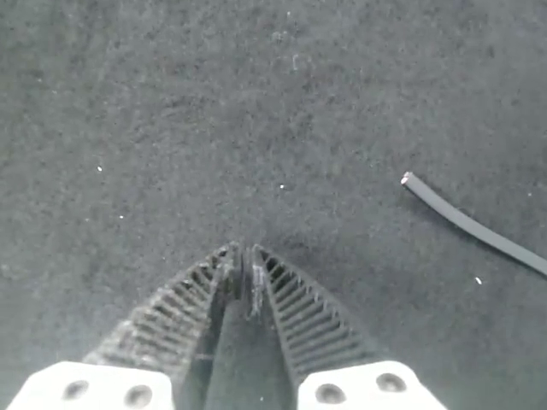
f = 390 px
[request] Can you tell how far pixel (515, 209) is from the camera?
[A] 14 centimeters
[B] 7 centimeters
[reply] [A]
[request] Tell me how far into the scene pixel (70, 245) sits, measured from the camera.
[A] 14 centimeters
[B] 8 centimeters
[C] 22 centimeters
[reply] [A]
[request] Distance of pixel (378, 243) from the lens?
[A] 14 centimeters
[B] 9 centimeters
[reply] [A]
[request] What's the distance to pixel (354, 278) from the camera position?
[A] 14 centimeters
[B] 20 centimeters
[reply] [A]
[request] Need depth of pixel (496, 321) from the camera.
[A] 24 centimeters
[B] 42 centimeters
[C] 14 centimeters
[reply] [C]
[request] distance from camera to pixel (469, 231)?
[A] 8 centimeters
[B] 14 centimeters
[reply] [B]
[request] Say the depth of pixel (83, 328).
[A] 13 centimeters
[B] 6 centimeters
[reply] [A]
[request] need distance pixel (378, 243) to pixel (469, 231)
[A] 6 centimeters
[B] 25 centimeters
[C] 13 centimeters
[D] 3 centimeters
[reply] [D]
